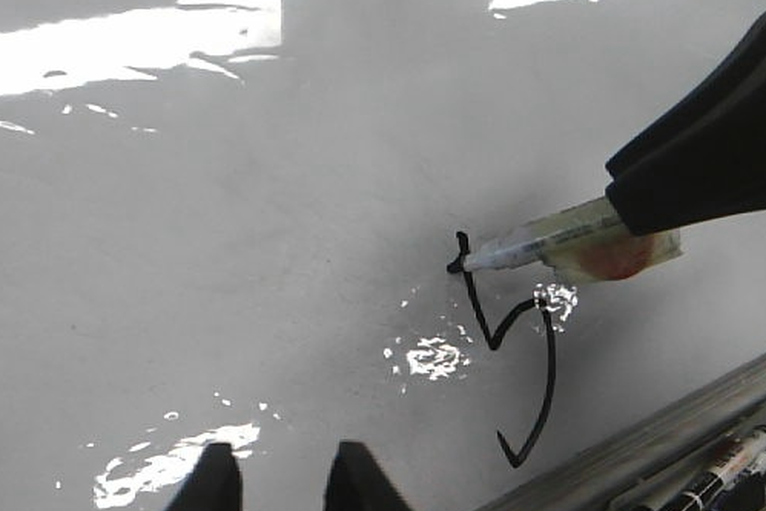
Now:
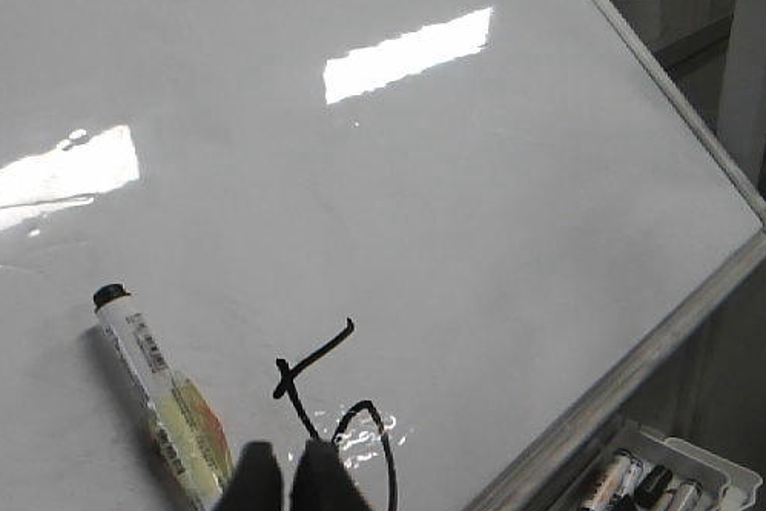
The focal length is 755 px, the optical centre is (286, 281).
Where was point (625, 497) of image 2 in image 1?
[755, 475]
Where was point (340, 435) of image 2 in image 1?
[506, 326]
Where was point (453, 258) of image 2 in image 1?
hidden
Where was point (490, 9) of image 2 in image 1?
out of view
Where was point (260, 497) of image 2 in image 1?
on the gripper
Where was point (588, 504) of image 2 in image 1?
[716, 470]
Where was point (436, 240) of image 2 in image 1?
hidden
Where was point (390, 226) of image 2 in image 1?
[605, 119]
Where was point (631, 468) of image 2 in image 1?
out of view
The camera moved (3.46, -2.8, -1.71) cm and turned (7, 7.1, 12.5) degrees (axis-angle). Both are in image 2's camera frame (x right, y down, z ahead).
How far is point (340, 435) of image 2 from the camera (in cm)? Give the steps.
Same point in image 1: (506, 326)
Lens distortion: small
With the camera's turn undone = (506, 326) rotated by (-7, -7.1, -12.5) degrees = (424, 378)
Disparity in x = 424 − 340 = 84 px
Pixels from centre = 424 − 286 = 138 px
Depth = (focal length × move right − pixels from centre × move ahead) ÷ disparity = (755 × 3.46 − 138 × (-1.71)) ÷ 84 = (2612.3 − (-235.98)) ÷ 84 = 2848.28 ÷ 84 = 33.9 cm
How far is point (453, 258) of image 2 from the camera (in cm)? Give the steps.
Same point in image 1: hidden, so can't triangulate
Estimated depth ≈ 41.7 cm
